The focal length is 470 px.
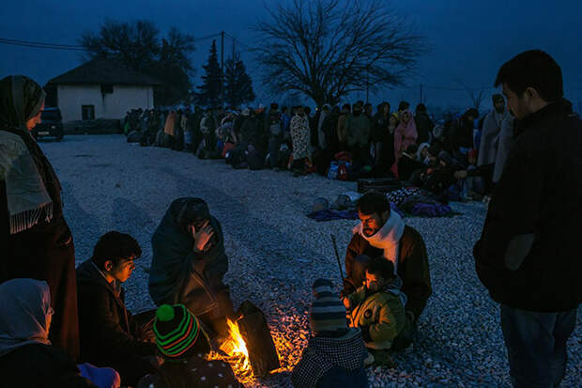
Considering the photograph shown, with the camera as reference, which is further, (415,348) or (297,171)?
(297,171)

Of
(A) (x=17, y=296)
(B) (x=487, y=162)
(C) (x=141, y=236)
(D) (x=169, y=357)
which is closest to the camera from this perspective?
(A) (x=17, y=296)

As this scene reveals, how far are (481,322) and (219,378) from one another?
246 centimetres

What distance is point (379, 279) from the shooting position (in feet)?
10.6

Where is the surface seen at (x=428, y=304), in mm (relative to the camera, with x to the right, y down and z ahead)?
(1258, 1013, 4270)

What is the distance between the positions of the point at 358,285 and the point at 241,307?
917 millimetres

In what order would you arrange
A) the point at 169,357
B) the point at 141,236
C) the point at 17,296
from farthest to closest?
the point at 141,236 > the point at 169,357 > the point at 17,296

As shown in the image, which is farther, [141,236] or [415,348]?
[141,236]

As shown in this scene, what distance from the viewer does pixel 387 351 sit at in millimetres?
3277

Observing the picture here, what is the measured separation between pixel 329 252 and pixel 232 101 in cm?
5079

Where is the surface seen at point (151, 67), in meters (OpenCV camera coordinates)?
(-14.67, -13.34, 49.12)

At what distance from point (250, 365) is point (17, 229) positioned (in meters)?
1.72

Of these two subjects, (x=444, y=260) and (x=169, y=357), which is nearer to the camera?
(x=169, y=357)

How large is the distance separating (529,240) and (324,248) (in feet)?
14.1

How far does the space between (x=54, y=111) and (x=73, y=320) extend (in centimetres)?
2576

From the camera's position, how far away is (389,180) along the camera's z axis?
9.28 m

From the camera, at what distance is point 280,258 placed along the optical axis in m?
5.71

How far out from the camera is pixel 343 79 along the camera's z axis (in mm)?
24250

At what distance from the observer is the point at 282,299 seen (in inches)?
174

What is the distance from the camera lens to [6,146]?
7.85 feet

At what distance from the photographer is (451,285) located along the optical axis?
4793 mm

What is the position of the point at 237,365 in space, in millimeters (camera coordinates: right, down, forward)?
(-383, 1218, 3311)

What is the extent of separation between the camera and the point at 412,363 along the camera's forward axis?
10.7 ft
